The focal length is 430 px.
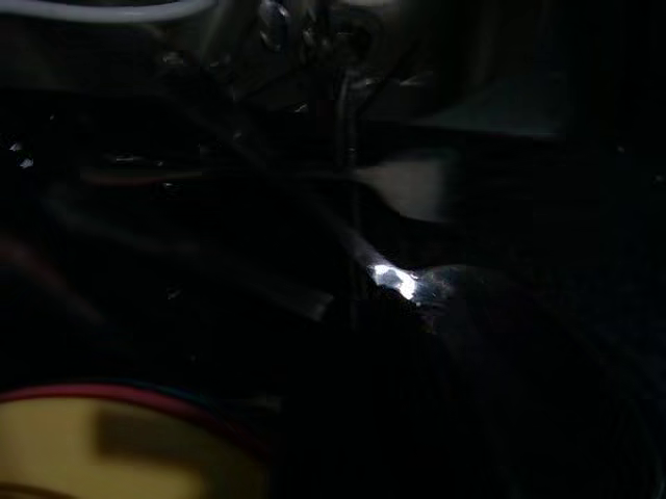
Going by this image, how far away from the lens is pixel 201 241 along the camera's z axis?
0.113 meters

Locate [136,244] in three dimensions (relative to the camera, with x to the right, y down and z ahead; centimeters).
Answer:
(-5.5, -0.1, 11.6)

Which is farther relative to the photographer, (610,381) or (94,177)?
(610,381)

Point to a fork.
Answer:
(401, 179)

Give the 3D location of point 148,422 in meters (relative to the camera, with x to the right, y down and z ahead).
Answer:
(-0.042, 0.039, 0.093)

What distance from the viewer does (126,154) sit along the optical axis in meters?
0.134

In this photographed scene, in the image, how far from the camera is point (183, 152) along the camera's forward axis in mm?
129

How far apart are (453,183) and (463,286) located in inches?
1.33

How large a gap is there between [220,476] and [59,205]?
9.0 cm

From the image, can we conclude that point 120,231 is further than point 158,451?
Yes

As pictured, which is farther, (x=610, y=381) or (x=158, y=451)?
(x=610, y=381)

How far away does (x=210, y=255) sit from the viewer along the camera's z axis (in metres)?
0.111

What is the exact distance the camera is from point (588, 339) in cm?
15.6

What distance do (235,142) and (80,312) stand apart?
6.6 centimetres

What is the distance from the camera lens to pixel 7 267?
123 mm

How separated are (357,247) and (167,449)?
0.064 meters

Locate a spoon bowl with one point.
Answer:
(458,295)

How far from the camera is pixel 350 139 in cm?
12.7

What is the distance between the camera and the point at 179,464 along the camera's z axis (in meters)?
0.103
